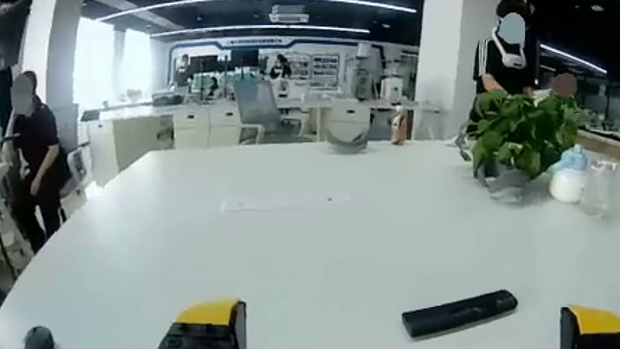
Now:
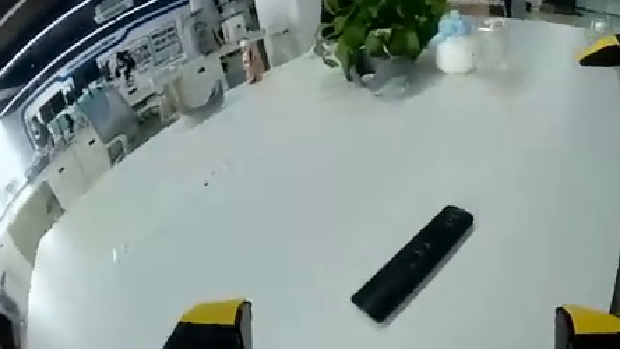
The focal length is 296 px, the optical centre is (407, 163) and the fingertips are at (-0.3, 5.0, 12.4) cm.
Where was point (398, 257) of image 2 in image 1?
[448, 306]
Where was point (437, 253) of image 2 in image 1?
[480, 315]
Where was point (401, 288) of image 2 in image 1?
[441, 324]
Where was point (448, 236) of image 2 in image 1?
[495, 309]
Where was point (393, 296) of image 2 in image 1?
[432, 327]
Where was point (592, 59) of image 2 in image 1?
out of view
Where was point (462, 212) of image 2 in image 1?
[512, 298]
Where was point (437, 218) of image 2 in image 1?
[491, 294]
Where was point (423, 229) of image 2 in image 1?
[476, 297]
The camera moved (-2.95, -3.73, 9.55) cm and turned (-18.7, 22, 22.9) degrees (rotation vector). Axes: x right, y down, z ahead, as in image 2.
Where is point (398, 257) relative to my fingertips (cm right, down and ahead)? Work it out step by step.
Same point in image 1: (448, 306)
Lens distortion: too large to triangulate
Depth ≈ 27.3 cm
Right of the camera ≈ -0.9 cm
Down from the camera ≈ 9.1 cm
From the fingertips = (right, down, depth) − fingertips = (-0.9, 9.1, 27.3) − (-0.3, 5.0, 12.4) = (-0.6, 4.1, 14.9) cm
Between the fingers? no
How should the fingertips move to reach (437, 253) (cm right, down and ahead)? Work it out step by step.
Same point in image 1: (480, 315)
Lens distortion: too large to triangulate
Depth ≈ 27.4 cm
Right of the camera ≈ 2.9 cm
Down from the camera ≈ 8.7 cm
From the fingertips = (right, down, depth) − fingertips = (2.9, 8.7, 27.4) − (-0.3, 5.0, 12.4) = (3.2, 3.7, 15.0) cm
Between the fingers? no
